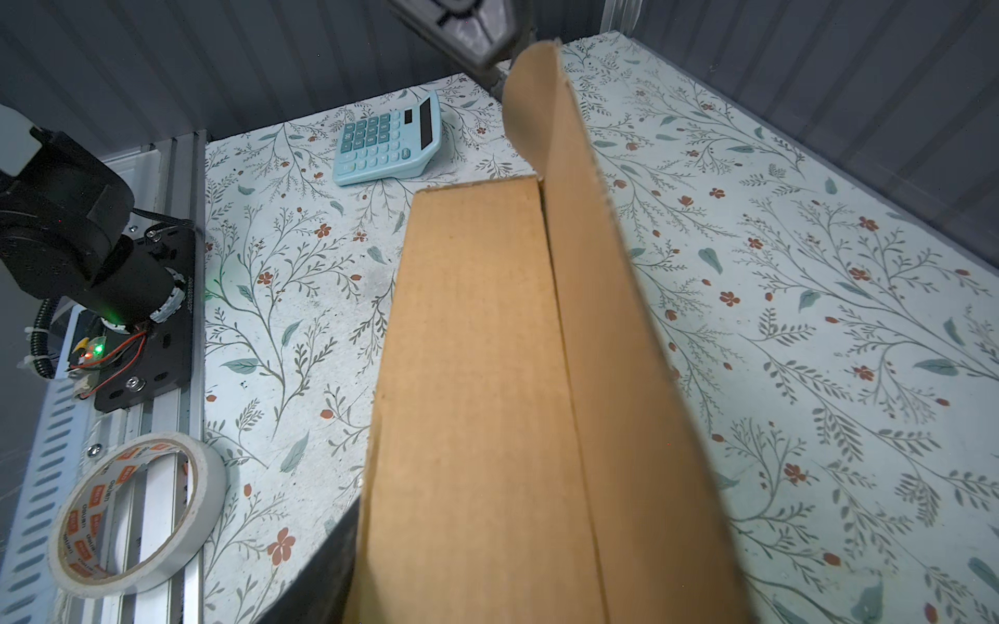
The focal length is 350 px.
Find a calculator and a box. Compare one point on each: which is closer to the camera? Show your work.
Calculator: pixel (390, 144), depth ≈ 44.7 cm
Box: pixel (542, 508), depth ≈ 6.4 cm
Comparison: 6.4 < 44.7
Closer: box
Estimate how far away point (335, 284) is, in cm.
36.0
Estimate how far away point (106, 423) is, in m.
0.29
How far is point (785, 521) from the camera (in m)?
0.23
